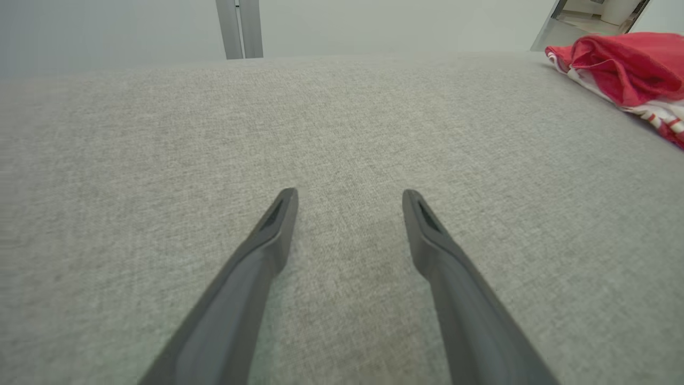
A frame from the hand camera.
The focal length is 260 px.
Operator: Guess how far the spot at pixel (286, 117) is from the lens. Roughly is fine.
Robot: The depth is 16 centimeters.
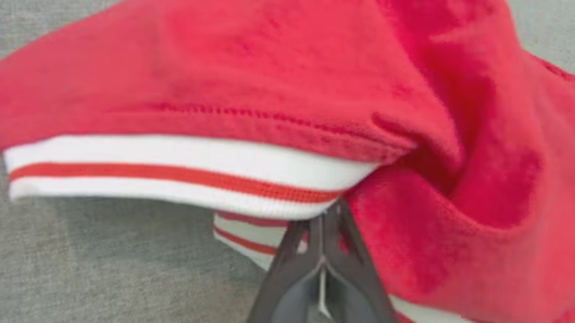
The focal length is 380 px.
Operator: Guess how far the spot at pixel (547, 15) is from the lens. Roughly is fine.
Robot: The depth is 34 centimeters.
